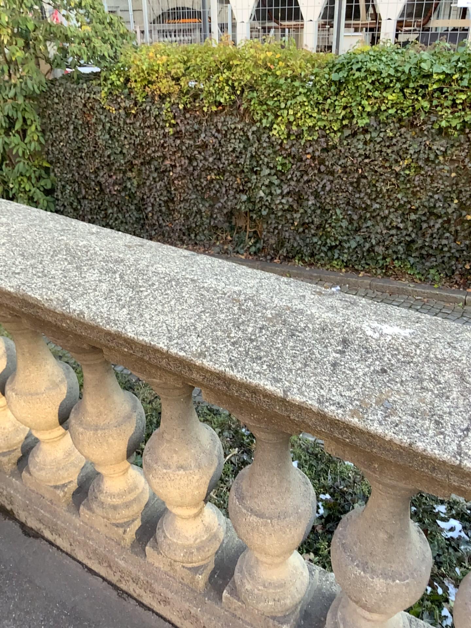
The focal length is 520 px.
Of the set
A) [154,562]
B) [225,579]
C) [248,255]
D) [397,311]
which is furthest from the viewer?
[154,562]

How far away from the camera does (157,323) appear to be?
913mm

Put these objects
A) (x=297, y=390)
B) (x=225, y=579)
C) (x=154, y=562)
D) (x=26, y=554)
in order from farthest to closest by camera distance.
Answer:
(x=26, y=554), (x=154, y=562), (x=225, y=579), (x=297, y=390)

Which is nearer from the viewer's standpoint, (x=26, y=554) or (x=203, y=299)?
(x=203, y=299)

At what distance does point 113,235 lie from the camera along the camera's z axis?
1.22 metres

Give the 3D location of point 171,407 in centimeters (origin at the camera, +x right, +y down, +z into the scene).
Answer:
(-15, 23, 121)

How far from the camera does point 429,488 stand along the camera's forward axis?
80 cm

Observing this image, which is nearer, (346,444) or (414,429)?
(414,429)

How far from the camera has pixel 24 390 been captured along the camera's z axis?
152cm

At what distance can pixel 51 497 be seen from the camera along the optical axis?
5.37 ft

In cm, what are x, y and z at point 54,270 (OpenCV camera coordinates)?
(-37, -8, 108)

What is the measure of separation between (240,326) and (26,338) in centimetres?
79

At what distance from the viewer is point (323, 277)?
1090 mm

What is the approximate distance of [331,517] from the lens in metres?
2.78

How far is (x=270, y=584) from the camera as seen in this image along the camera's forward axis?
1265 mm

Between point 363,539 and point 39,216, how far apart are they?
1044 millimetres

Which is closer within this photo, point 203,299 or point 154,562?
point 203,299

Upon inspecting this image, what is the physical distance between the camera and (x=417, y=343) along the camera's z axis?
2.75 ft

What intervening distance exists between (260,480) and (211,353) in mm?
422

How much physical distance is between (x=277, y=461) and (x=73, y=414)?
0.60 metres

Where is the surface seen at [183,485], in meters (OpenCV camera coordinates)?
(-0.12, 0.43, 1.25)

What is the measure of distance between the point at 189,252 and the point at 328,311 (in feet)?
1.23

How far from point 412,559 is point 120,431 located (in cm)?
75
